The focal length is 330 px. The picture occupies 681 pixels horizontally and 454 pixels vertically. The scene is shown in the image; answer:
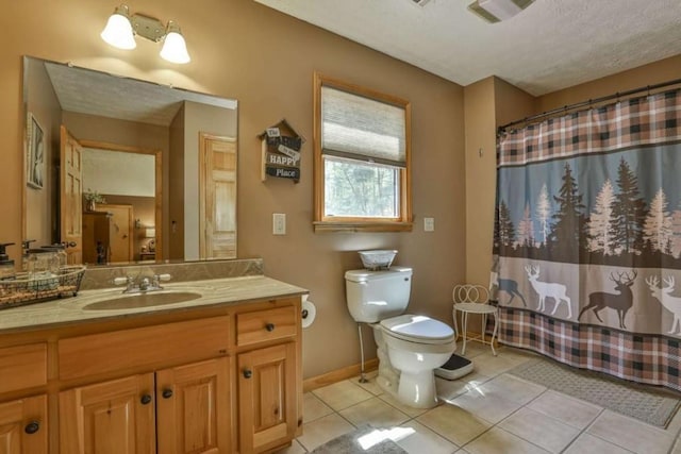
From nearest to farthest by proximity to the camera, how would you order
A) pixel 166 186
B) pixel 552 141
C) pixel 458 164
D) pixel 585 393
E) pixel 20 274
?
pixel 20 274, pixel 166 186, pixel 585 393, pixel 552 141, pixel 458 164

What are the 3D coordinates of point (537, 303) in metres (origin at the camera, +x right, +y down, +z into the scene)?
(1.57, 0.61, 2.64)

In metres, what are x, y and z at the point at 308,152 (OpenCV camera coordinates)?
(-0.21, -0.49, 2.16)

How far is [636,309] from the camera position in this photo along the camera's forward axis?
2170mm

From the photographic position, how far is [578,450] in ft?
5.19

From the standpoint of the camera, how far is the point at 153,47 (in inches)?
66.1

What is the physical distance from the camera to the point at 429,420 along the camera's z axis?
1.84 metres

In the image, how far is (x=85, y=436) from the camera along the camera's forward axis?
110 centimetres

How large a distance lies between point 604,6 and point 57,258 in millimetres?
3191

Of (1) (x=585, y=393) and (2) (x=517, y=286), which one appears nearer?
(1) (x=585, y=393)

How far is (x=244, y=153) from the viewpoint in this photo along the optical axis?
1.92 metres

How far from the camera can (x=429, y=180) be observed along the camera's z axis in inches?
111

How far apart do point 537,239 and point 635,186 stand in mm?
701

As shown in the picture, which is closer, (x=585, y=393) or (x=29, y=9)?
(x=29, y=9)

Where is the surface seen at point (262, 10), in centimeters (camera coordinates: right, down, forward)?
(-47, -130, 198)

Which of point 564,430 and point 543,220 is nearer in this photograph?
point 564,430

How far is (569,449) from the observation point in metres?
1.59

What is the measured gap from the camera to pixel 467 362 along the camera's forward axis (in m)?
2.49

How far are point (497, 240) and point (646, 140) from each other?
118 cm

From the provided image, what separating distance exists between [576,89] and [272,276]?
3.21 meters

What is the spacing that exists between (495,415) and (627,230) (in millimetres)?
1519

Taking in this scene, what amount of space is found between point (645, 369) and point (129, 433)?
9.51 ft

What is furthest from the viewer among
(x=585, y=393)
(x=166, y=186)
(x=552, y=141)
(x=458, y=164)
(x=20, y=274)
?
(x=458, y=164)
